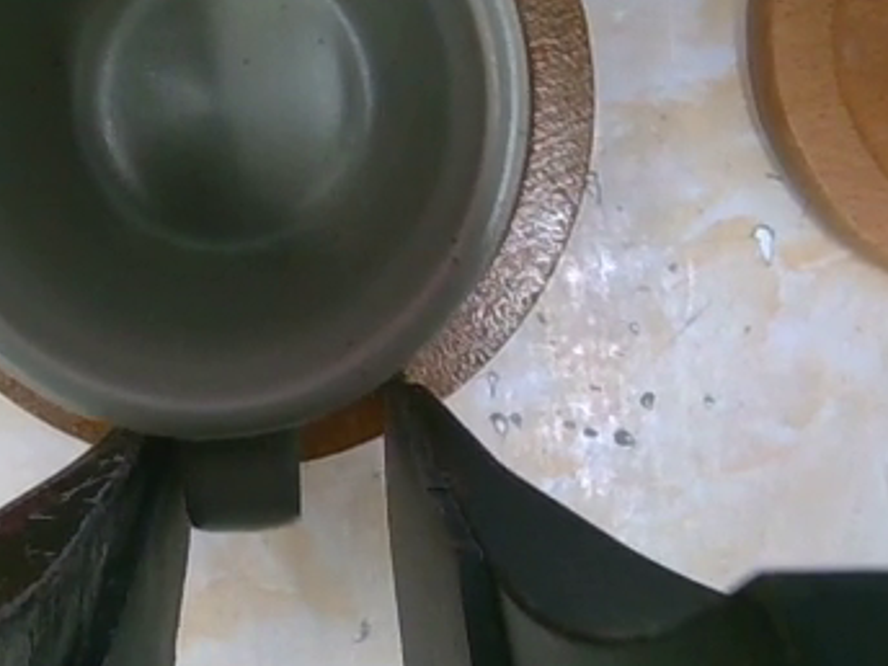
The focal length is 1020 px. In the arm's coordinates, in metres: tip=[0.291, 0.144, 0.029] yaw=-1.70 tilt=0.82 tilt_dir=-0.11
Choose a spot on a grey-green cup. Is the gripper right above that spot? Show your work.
Grey-green cup: pixel (197, 52)
Spot straight below the gripper: (294, 416)
Error right in the picture ≈ -0.013 m
Error up in the picture ≈ 0.052 m
Picture right, in the arm's axes = (cos(yaw), sin(yaw)) = (cos(-1.70), sin(-1.70)) = (-0.129, -0.992)
Picture up, in the arm's axes = (-sin(yaw), cos(yaw)) = (0.992, -0.129)
Move = error right × picture right + error up × picture up = -0.013 × (-0.129, -0.992) + 0.052 × (0.992, -0.129) = (0.053, 0.006) m
Goal = tip + move = (0.291, 0.144) + (0.053, 0.006) = (0.344, 0.150) m
Distance to move = √(0.053² + 0.006²) = 0.053 m
Lined up (within 0.02 m)? 0.053 ≥ 0.02, so no
